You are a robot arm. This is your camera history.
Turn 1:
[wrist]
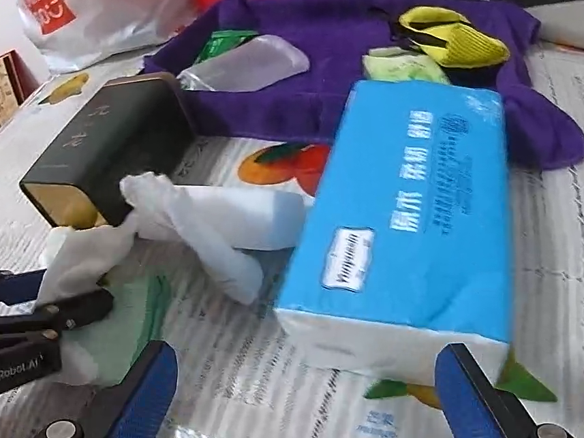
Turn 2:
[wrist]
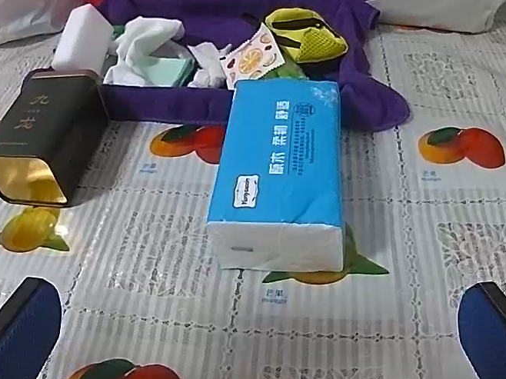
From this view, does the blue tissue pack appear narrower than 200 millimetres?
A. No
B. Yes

B.

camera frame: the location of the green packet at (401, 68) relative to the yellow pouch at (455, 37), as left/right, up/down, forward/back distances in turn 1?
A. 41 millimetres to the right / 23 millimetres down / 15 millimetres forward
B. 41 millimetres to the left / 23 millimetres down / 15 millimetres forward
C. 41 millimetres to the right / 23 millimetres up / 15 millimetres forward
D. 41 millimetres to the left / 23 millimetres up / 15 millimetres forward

B.

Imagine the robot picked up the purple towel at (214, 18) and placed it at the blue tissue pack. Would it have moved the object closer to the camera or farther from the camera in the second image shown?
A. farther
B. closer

B.

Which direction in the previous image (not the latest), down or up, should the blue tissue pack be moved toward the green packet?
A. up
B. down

A.

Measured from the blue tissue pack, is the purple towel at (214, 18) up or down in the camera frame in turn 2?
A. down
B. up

B.

